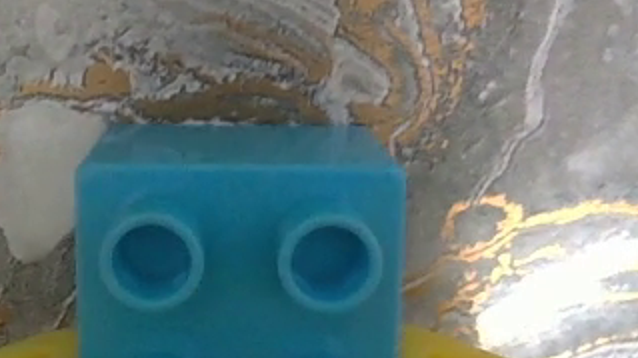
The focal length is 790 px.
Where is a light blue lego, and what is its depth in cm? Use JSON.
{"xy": [243, 247], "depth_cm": 7.5}
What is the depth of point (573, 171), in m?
0.094
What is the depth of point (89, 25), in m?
0.091
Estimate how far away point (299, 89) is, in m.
0.093
